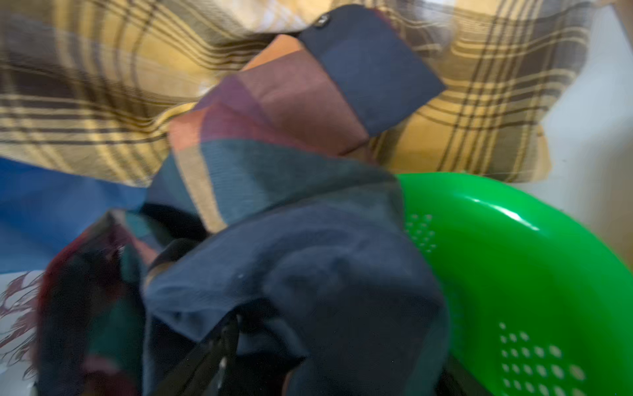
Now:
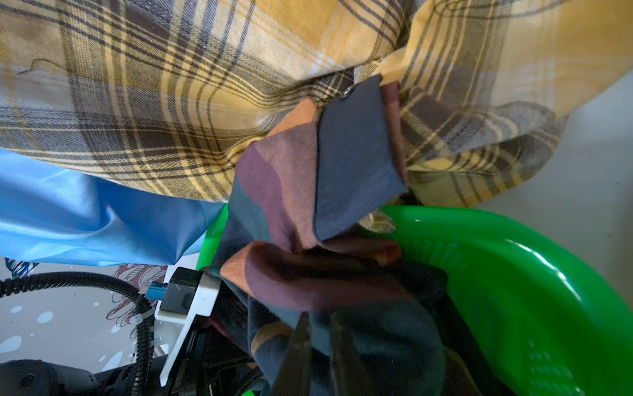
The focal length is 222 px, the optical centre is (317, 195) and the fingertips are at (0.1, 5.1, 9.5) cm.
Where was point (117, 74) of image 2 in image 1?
out of view
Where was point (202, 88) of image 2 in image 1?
[122, 29]
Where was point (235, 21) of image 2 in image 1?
out of view
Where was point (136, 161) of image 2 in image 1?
[6, 113]
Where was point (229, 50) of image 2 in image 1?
out of view
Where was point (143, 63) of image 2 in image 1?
out of view
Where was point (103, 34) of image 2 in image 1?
out of view
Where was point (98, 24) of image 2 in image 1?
out of view
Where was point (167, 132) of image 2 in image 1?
[64, 80]
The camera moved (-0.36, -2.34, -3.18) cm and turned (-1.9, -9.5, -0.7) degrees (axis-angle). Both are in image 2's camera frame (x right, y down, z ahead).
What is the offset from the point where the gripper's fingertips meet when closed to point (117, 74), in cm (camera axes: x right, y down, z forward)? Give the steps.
Same point in image 1: out of view, so can't triangulate
Estimated depth ≈ 17.8 cm
Right of the camera ≈ -16.2 cm
Down from the camera ≈ -9.0 cm
From the fingertips = (right, down, depth) - fingertips = (-16.2, -9.0, 17.8) - (0.1, 5.1, 9.5) = (-16.3, -14.1, 8.3) cm
Would closing now pinch that exact spot? no
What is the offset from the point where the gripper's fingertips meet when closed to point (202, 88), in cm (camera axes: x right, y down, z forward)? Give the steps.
Same point in image 1: (122, 29)
Lens distortion: small
Corrected for the turn = (122, 29) rotated by (1.9, 9.5, 0.7) degrees = (178, 36)
Disparity in y = 36 - 88 = -52 px
Pixels from centre = 36 - 195 = -159 px
Depth = (focal length · move down - pixels from centre · move ahead) / disparity = (222 · (-2.34) - (-159) · (-3.18)) / (-52) = (-519.48 - 505.62) / (-52) = -1025.1 / (-52) = 19.7 cm
Right of the camera ≈ -10.3 cm
Down from the camera ≈ -8.8 cm
From the fingertips = (right, down, depth) - fingertips = (-10.3, -8.8, 19.7) - (0.1, 5.1, 9.5) = (-10.4, -13.9, 10.2) cm
Would closing now pinch that exact spot? no
